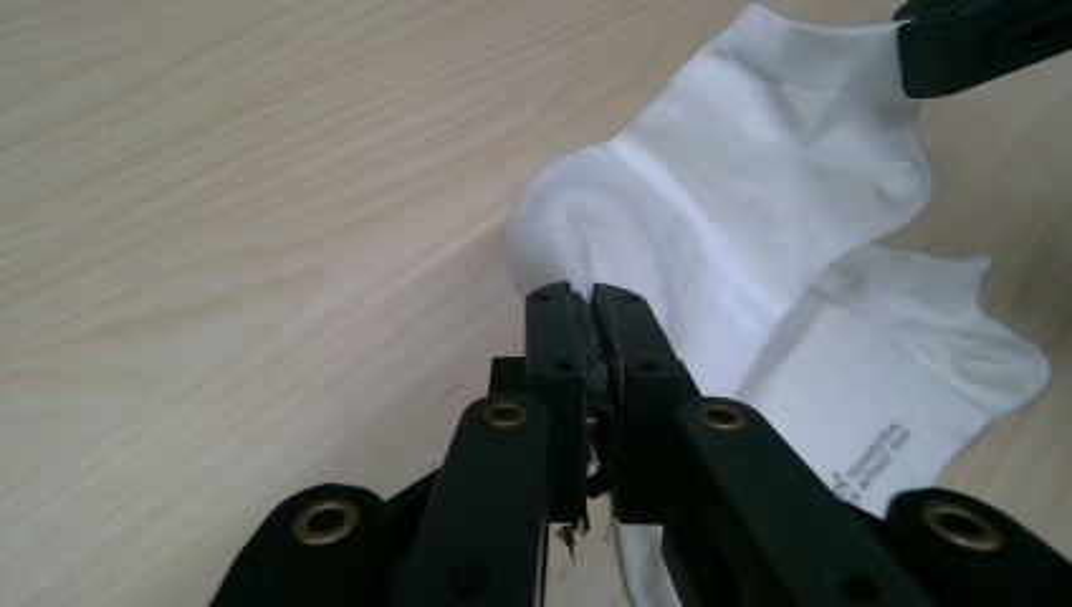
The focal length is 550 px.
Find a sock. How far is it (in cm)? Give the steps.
Position in the image: (764, 170)
Opposite edges: (654, 105), (820, 271)
Apparent size = √((820 − 654)² + (271 − 105)²) = 235 px
Physical size ≈ 7.6 cm
Depth = focal length × physical size ÷ apparent size = 550 × 7.6 ÷ 235 = 17.8 cm
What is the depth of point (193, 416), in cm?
15.2
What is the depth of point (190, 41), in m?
0.23
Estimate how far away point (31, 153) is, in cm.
18.7
